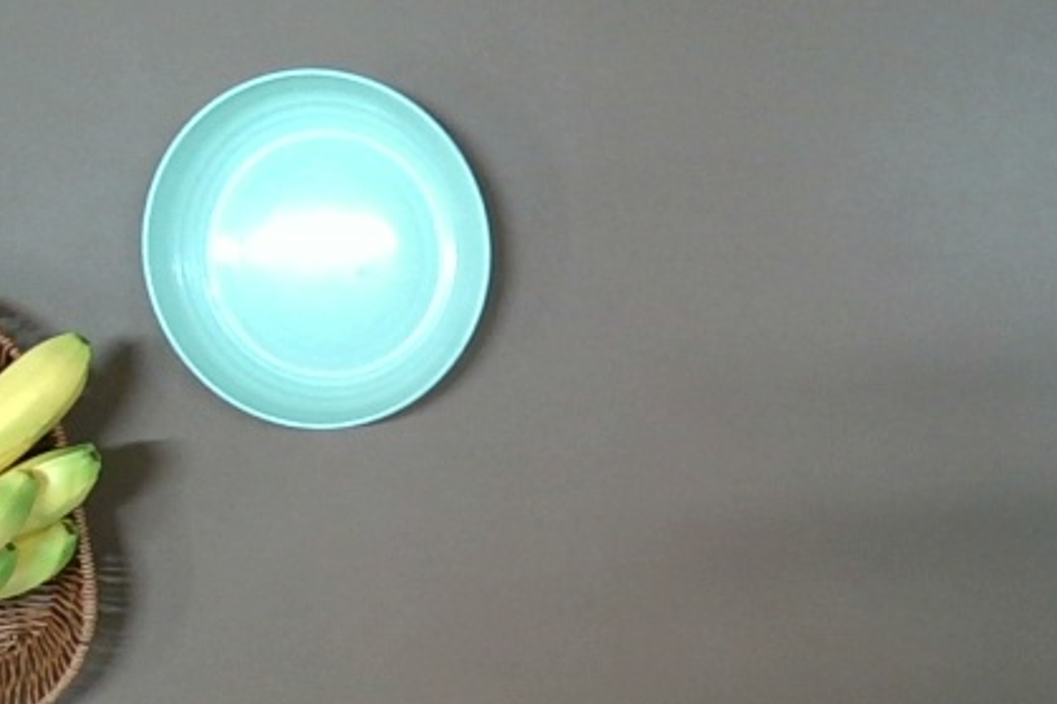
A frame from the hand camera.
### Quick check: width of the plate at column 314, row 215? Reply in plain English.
Probably around 19.8 centimetres.

